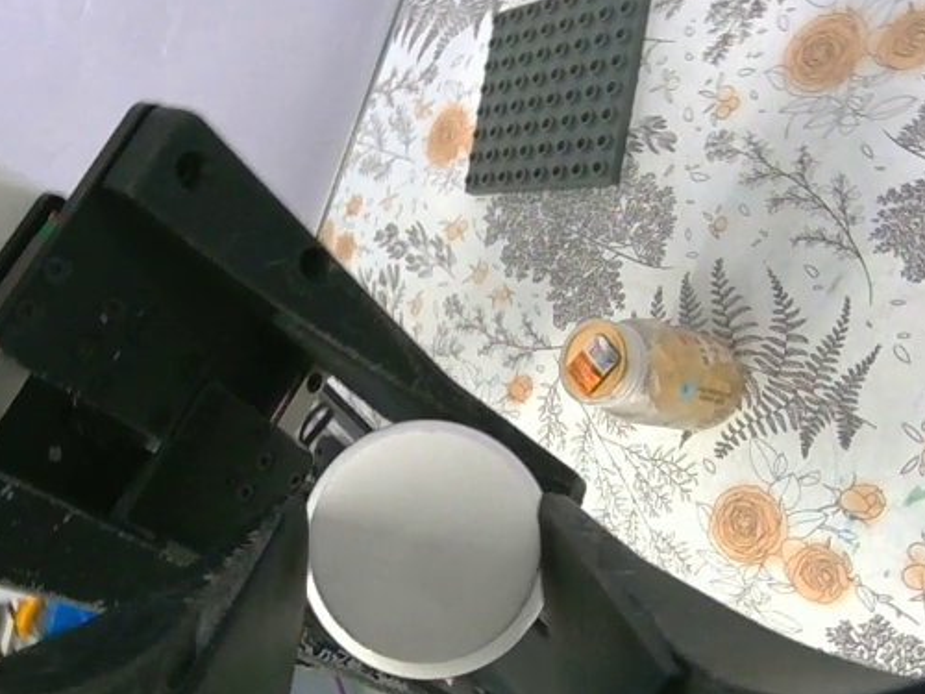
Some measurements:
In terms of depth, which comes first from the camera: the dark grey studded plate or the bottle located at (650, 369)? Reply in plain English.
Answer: The closer one is the bottle.
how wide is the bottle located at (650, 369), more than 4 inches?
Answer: no
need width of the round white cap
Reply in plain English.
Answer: About 1.5 inches, judging by the image.
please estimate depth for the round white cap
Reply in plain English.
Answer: Approximately 5.3 inches.
